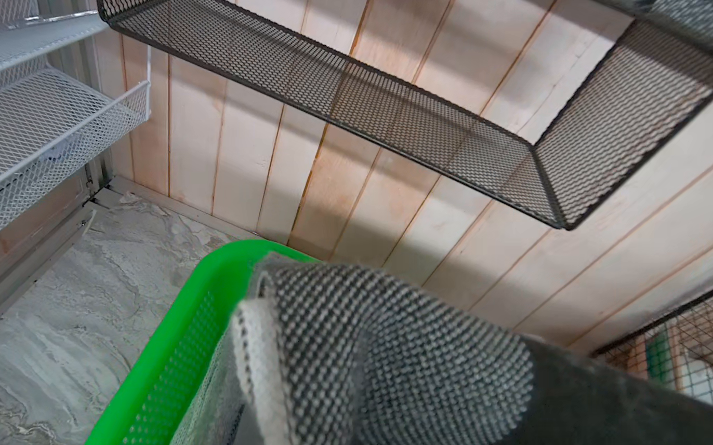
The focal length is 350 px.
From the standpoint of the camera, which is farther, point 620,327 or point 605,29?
point 620,327

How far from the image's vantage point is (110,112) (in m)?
0.297

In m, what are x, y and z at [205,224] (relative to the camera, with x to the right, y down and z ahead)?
(-0.212, 0.003, 0.463)

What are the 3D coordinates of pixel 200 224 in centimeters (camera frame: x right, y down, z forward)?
(-21.4, 0.3, 45.1)

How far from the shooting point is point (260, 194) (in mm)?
460

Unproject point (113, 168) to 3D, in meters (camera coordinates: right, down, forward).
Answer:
(-0.354, -0.074, 0.471)

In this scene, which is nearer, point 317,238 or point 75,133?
point 75,133

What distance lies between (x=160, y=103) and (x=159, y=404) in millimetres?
320

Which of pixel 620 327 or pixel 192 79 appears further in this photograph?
pixel 620 327

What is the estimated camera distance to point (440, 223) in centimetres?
44.7

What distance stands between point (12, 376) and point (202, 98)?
1.037 feet

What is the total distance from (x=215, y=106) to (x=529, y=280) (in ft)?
1.443

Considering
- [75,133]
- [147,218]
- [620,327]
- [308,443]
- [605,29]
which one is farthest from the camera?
[620,327]

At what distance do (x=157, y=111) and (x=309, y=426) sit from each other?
17.57 inches

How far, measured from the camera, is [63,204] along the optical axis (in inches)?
16.03

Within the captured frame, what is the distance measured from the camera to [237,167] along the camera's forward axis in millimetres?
441

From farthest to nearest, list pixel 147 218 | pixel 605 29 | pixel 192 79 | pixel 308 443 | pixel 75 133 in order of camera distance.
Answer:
pixel 147 218, pixel 192 79, pixel 605 29, pixel 75 133, pixel 308 443

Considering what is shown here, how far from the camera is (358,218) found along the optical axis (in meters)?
0.458

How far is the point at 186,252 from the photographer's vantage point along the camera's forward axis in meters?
0.414

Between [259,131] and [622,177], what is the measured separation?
1.095 ft

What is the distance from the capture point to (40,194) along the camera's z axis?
0.835 feet

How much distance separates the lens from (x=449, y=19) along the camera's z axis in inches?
12.63

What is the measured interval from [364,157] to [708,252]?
0.374 meters
